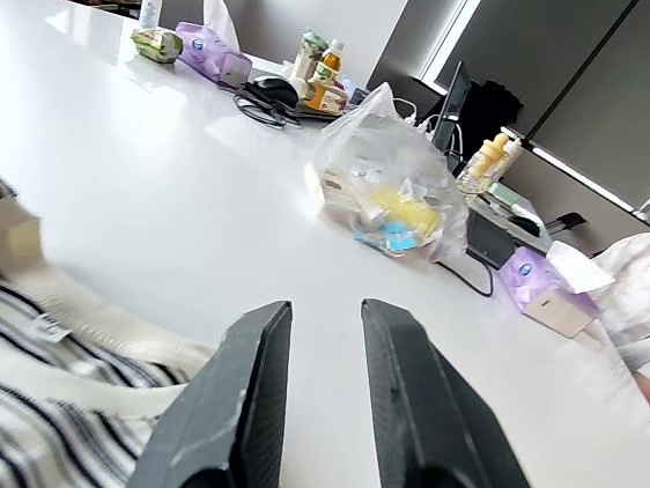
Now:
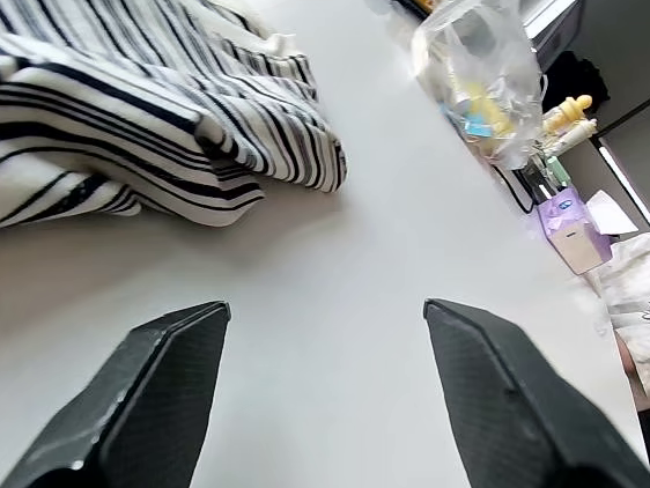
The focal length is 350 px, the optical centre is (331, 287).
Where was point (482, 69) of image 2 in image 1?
[385, 178]
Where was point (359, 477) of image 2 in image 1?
out of view
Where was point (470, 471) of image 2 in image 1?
on the gripper
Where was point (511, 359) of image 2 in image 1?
on the gripper
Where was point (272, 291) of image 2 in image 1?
out of view
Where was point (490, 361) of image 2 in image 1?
on the gripper
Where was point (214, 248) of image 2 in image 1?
out of view
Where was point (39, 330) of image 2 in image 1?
out of view
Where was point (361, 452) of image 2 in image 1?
out of view
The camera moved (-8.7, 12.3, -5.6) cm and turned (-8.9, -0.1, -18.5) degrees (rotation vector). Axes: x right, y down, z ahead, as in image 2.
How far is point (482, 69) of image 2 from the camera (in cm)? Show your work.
In image 1: (385, 178)
Lens distortion: small
With the camera's turn undone = (385, 178) rotated by (8.9, 0.1, 18.5) degrees = (432, 141)
Shift in y = 141 - 69 = 72 px
Pixels from centre = 141 - 287 = -146 px
Depth = (focal length · move down - pixels from centre · move ahead) / shift = (350 · 12.3 - (-146) · (-5.6)) / 72 = (4305 - 817.6) / 72 = 3487.4 / 72 = 48.4 cm
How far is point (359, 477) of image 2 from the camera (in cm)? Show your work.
In image 1: out of view, so can't triangulate
Depth ≈ 12.2 cm
